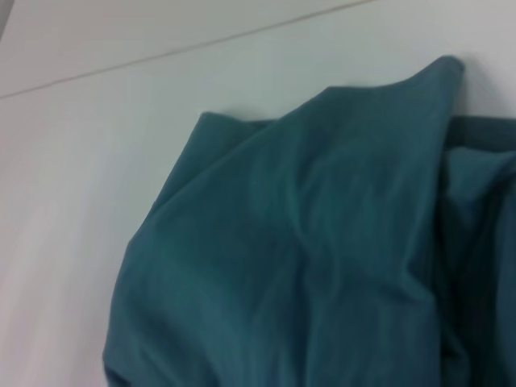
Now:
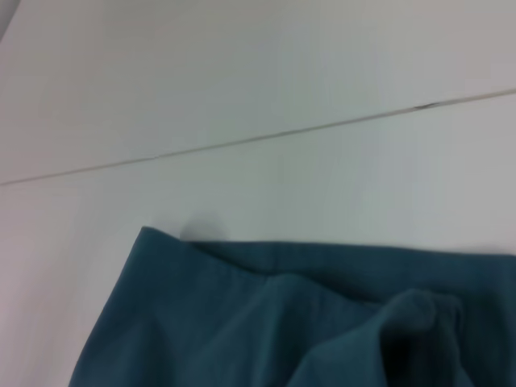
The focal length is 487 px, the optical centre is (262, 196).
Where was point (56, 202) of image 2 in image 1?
[105, 98]
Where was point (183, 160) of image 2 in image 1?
[233, 45]
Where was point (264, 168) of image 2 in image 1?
[322, 44]
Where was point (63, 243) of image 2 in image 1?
[116, 137]
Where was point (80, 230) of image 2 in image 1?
[132, 124]
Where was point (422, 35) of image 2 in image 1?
out of view
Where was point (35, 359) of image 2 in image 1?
[98, 245]
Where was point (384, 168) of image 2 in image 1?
[460, 32]
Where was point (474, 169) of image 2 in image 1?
out of view
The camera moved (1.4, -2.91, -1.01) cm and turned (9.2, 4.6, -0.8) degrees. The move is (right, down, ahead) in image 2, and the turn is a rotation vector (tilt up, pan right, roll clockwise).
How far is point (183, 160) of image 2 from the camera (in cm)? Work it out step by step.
In image 1: (233, 45)
Lens distortion: small
Corrected for the turn = (233, 45) rotated by (-9.2, -4.6, 0.8) degrees = (197, 126)
Parallax in y = 126 − 160 = -34 px
Pixels from centre = 126 − 196 = -70 px
Depth = (focal length × move down − pixels from centre × move ahead) / parallax = (487 × (-2.91) − (-70) × (-1.01)) / (-34) = (-1417.17 − 70.7) / (-34) = -1487.87 / (-34) = 43.8 cm
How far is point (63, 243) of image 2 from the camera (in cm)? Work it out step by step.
In image 1: (116, 137)
Lens distortion: small
Corrected for the turn = (116, 137) rotated by (-9.2, -4.6, 0.8) degrees = (74, 213)
Parallax in y = 213 − 243 = -30 px
Pixels from centre = 213 − 196 = 17 px
Depth = (focal length × move down − pixels from centre × move ahead) / parallax = (487 × (-2.91) − 17 × (-1.01)) / (-30) = (-1417.17 − (-17.17)) / (-30) = -1400 / (-30) = 46.7 cm
